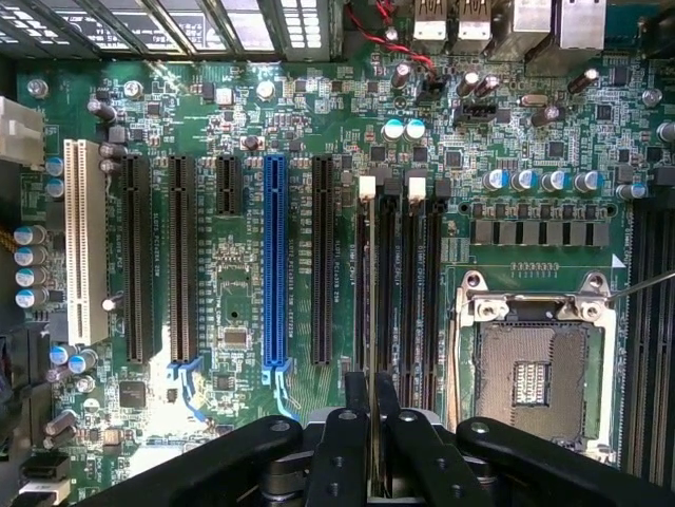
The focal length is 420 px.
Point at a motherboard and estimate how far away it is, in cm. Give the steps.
Pixel: (268, 229)
Endpoints: (43, 281), (630, 252)
Size in pixels = √((630 − 43)² + (281 − 252)²) = 588 px
Physical size ≈ 26.5 cm
Depth = focal length × physical size / size in pixels = 420 × 26.5 / 588 = 18.9 cm
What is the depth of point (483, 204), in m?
0.185
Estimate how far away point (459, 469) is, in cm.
8.1
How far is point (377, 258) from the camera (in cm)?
18.4
